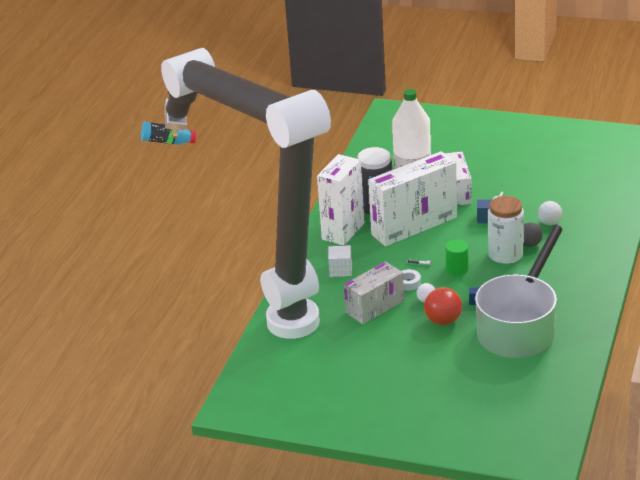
1. Which object lies further away from the lens, the point at <236, 454> or the cylinder at <457, 257>?
the point at <236, 454>
2. How far off is the jar at <505, 230> from whoever took this picture?
approximately 11.8 ft
3. Under 5 ft from the camera, the box at <374, 292>?
no
4. What depth would a depth sensor at the camera report for the point at <379, 218>?
approximately 12.2 ft
5. Please determine how far apart the box at <374, 292> and the jar at <505, 230> are.
approximately 1.1 ft
